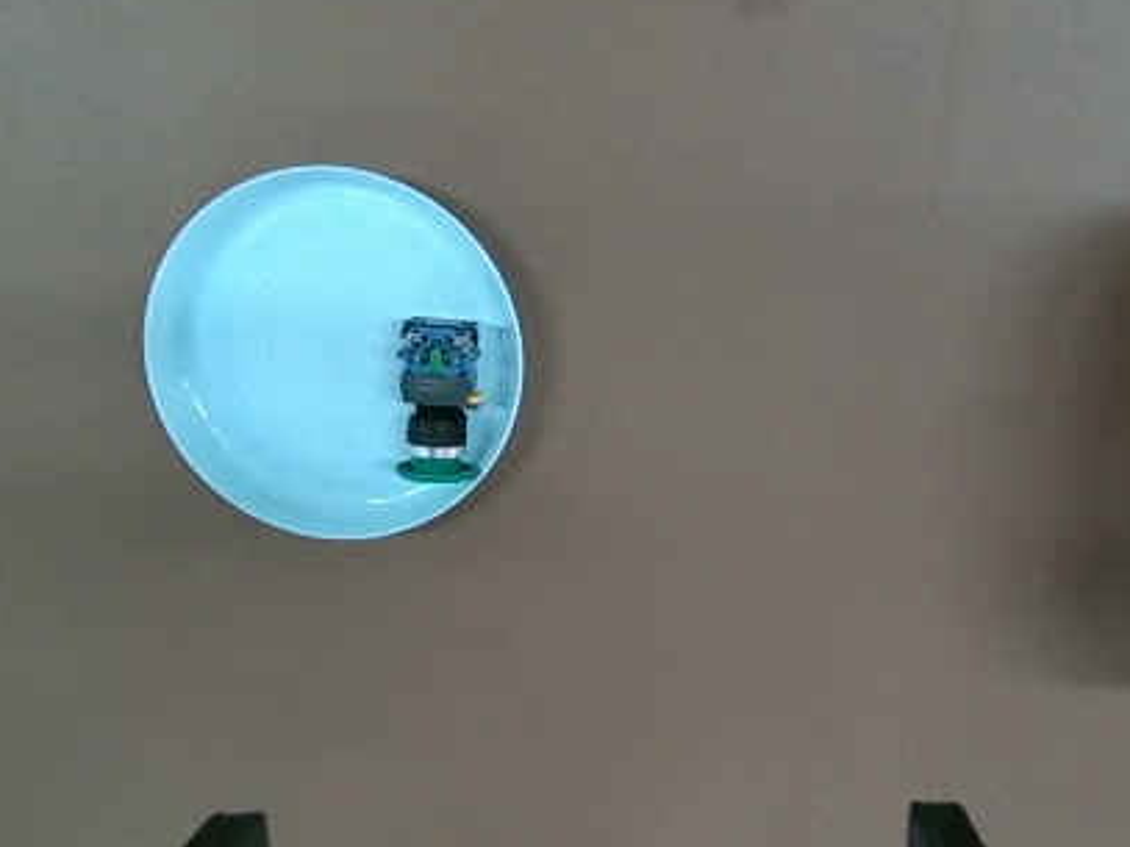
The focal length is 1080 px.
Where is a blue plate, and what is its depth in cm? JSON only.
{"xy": [287, 287], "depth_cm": 52.7}
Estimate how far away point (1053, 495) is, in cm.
55.6
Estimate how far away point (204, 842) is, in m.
0.138
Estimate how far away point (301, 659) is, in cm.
57.9
